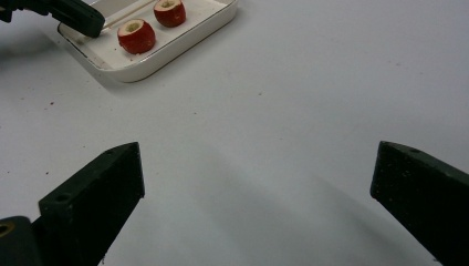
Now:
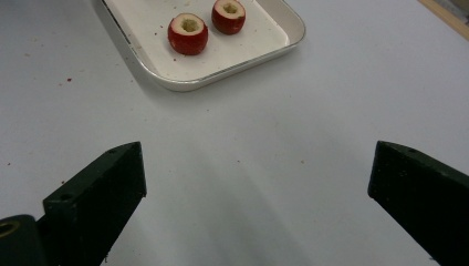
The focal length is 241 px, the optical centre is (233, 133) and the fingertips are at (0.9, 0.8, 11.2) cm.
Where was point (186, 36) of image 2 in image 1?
[130, 35]
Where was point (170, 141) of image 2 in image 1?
[133, 118]
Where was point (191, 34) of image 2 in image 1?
[134, 32]
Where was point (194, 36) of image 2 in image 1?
[136, 32]
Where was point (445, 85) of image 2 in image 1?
out of view
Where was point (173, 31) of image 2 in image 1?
[119, 36]
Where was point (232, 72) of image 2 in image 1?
[180, 46]
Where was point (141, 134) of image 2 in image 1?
[108, 122]
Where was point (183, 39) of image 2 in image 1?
[129, 39]
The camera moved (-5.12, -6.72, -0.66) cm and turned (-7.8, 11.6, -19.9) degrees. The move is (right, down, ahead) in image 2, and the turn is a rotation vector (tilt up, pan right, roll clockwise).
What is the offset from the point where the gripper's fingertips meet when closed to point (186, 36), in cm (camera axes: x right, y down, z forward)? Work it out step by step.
Same point in image 1: (130, 35)
Lens distortion: small
Without the rotation = (130, 35) rotated by (7.8, -11.6, 19.9) degrees = (111, -64)
Disparity in y = -64 - 36 = -100 px
Pixels from centre = -64 - 133 = -197 px
Depth = (focal length * move down - pixels from centre * move ahead) / disparity = (241 * (-6.72) - (-197) * (-0.66)) / (-100) = (-1619.52 - 130.02) / (-100) = -1749.54 / (-100) = 17.5 cm
Right of the camera = (x - centre x) * depth / focal length = (186 - 233) * 17.5 / 241 = -3.4 cm
Down from the camera = (y - centre y) * depth / focal length = (36 - 133) * 17.5 / 241 = -7.0 cm
Offset = (right, down, depth) - fingertips = (-3.4, -7.0, 17.5) - (0.9, 0.8, 11.2) = (-4.3, -7.8, 6.3) cm
Between the fingers? no
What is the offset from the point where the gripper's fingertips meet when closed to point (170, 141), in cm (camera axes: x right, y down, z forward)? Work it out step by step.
Same point in image 1: (133, 118)
Lens distortion: small
Without the rotation = (133, 118) rotated by (7.8, -11.6, 19.9) degrees = (86, 34)
Disparity in y = 34 - 141 = -107 px
Pixels from centre = 34 - 133 = -99 px
Depth = (focal length * move down - pixels from centre * move ahead) / disparity = (241 * (-6.72) - (-99) * (-0.66)) / (-107) = (-1619.52 - 65.34) / (-107) = -1684.86 / (-107) = 15.7 cm
Right of the camera = (x - centre x) * depth / focal length = (170 - 233) * 15.7 / 241 = -4.1 cm
Down from the camera = (y - centre y) * depth / focal length = (141 - 133) * 15.7 / 241 = 0.5 cm
Offset = (right, down, depth) - fingertips = (-4.1, 0.5, 15.7) - (0.9, 0.8, 11.2) = (-5.0, -0.3, 4.5) cm
Between the fingers? no
